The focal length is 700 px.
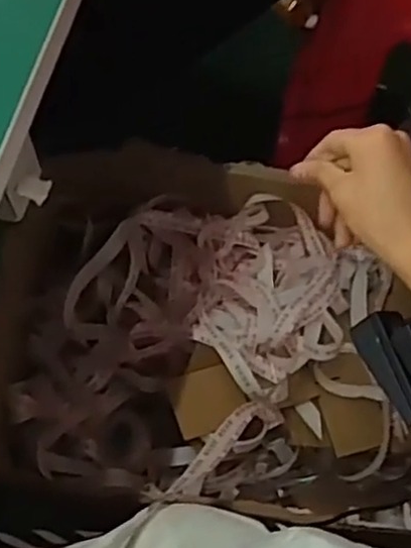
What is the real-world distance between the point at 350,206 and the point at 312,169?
4.2 centimetres

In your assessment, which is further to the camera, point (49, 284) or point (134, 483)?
point (49, 284)

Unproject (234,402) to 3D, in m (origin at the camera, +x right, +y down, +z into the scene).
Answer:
(0.030, 0.135, 0.741)

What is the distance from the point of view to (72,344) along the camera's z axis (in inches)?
31.93

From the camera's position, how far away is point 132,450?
791mm

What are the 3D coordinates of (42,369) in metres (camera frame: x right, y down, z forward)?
(-0.191, 0.112, 0.827)

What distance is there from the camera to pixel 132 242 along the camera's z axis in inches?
33.49

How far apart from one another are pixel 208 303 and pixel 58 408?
209 mm

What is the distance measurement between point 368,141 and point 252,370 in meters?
0.393

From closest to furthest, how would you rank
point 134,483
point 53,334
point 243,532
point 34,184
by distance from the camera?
point 34,184 < point 243,532 < point 134,483 < point 53,334

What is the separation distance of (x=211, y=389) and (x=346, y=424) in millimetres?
170

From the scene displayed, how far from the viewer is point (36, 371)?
2.730ft

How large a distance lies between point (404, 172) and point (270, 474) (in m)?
0.480

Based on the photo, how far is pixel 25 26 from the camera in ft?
1.252

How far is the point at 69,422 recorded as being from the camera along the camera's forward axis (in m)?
0.799

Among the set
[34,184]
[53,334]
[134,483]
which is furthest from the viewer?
[53,334]

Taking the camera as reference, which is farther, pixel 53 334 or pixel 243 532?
pixel 53 334

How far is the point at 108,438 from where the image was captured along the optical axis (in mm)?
822

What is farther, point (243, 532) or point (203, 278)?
point (203, 278)

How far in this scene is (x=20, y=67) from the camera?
0.368m

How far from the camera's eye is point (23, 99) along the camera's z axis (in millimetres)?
365

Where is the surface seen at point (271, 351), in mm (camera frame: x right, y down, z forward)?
(77, 91, 818)
